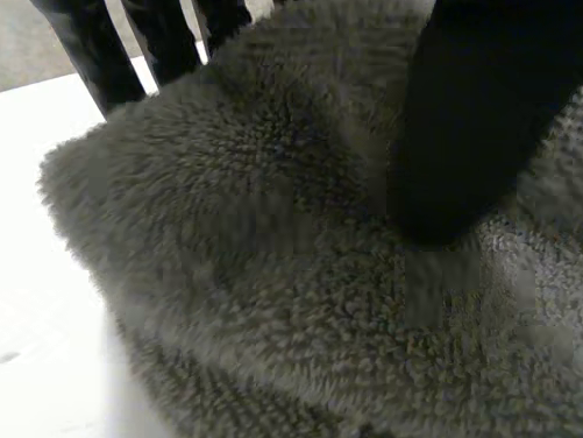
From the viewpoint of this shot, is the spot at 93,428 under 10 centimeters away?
no
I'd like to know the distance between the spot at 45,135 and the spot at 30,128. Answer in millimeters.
Somewhere around 52 millimeters.
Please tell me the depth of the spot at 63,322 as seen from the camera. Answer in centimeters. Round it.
The camera is 18 centimeters from the spot at 63,322.
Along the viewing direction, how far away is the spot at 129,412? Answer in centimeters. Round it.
Around 14 centimeters.
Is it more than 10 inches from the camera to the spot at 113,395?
no
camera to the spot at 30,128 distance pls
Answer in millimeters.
Roughly 436 millimeters from the viewpoint.
